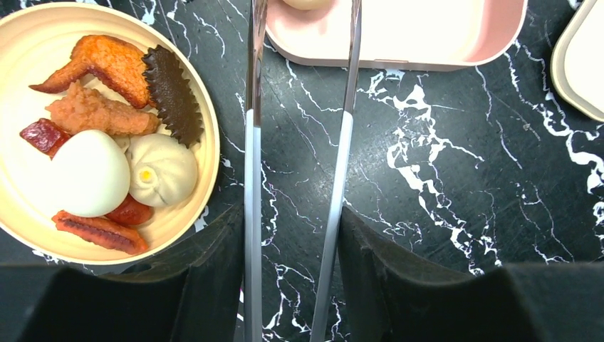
As seen in the photo, from the tan plate @ <43, 30> the gripper is off to the right.
Left/right direction to push the pink lunch box tray @ <424, 35> to the tan plate @ <43, 30>: left.
With respect to the fingertips, the white egg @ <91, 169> shows up on the left side of the frame.
